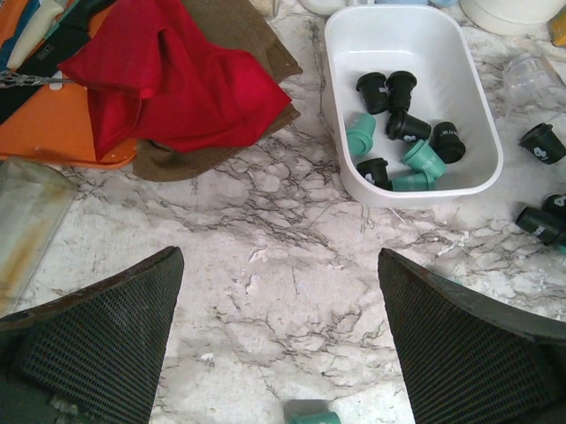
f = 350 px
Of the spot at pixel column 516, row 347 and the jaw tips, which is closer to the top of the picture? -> the jaw tips
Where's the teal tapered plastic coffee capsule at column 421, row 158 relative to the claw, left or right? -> right
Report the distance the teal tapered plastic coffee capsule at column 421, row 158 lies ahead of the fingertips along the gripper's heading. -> 20.4 cm
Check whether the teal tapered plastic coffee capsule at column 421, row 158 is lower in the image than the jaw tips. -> no
